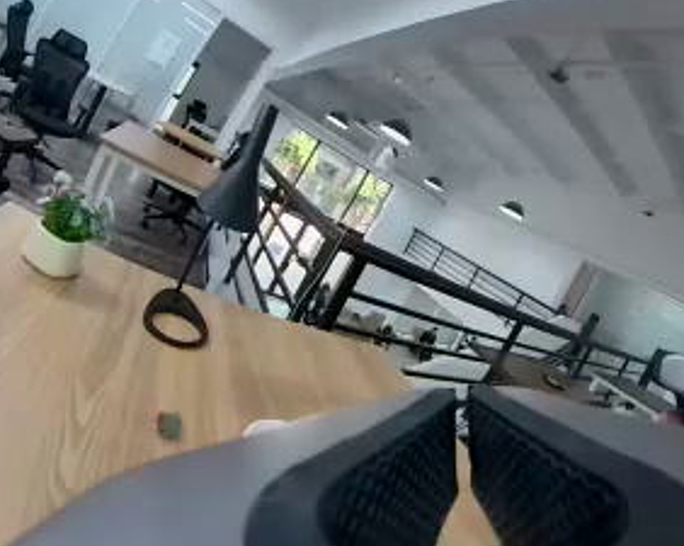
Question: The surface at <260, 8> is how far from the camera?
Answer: Around 466.9cm.

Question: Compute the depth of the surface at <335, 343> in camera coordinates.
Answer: Around 120.5cm.

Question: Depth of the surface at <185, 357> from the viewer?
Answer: Around 76.5cm.

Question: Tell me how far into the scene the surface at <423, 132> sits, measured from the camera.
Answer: Around 569.0cm.

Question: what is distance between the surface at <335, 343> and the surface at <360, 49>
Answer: Around 243.9cm.

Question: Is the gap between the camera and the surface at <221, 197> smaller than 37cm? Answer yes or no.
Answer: No.

